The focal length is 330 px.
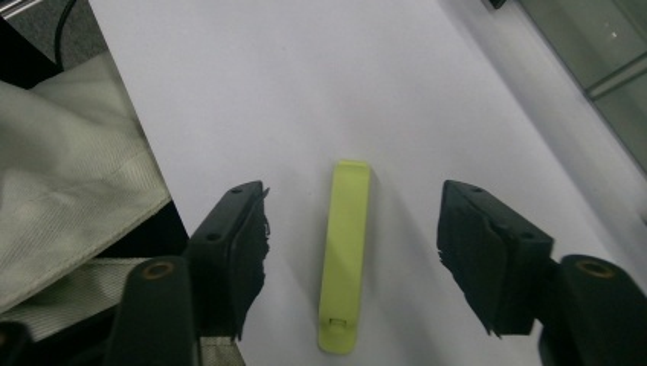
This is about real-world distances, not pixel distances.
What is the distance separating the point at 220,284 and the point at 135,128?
0.163 m

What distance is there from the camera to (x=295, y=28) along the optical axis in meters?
0.137

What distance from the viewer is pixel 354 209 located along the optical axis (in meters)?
0.115

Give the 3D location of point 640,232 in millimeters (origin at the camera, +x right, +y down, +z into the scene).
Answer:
(110, 17, 114)

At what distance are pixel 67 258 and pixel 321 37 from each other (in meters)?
0.130

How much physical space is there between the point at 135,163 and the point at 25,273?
0.073 metres

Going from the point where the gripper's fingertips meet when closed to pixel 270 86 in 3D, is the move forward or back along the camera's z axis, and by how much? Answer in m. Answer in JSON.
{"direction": "forward", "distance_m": 0.022}

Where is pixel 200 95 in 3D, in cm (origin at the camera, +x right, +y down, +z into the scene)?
(-5.0, -3.6, 13.6)

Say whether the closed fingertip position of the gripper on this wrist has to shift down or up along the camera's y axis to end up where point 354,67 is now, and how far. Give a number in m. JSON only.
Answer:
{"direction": "up", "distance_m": 0.052}

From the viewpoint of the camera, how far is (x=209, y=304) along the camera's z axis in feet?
0.220

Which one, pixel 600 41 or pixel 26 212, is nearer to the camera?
pixel 600 41

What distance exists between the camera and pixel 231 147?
13.2cm

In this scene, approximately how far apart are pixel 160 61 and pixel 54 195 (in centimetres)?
7.5

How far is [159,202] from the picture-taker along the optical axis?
0.157 metres

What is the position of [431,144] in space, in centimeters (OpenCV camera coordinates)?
(4.1, -1.5, 12.5)

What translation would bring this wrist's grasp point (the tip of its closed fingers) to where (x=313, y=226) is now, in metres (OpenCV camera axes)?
(-0.012, 0.010, 0.012)

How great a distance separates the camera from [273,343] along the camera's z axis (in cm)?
11.9

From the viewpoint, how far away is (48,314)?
0.121 m

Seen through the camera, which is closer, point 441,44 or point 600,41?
point 600,41

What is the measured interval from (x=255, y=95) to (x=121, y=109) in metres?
0.140

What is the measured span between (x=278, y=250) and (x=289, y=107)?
56mm

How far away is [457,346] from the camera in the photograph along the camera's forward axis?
0.375 feet

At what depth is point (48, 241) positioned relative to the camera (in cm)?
12.7

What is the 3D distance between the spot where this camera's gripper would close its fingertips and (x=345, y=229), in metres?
0.010
